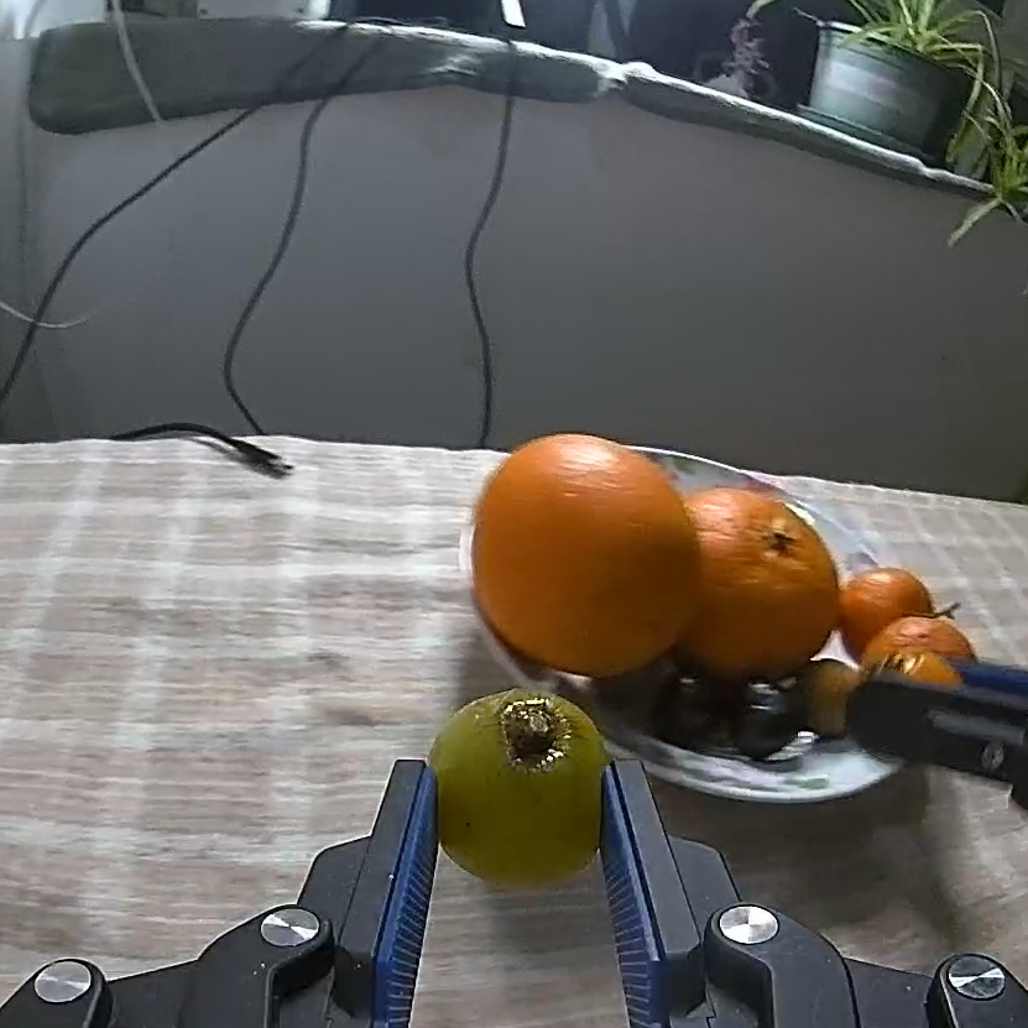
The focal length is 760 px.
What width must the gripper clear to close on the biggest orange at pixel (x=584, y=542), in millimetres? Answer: 63 mm
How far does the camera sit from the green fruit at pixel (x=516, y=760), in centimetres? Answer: 11.6 cm
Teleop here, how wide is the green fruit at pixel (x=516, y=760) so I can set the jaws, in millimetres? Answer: 26 mm
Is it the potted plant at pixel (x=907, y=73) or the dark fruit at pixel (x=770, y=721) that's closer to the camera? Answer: the dark fruit
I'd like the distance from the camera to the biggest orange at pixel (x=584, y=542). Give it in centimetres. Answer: 19.4 cm
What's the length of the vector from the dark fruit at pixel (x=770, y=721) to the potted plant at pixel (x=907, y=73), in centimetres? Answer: 68.5 cm
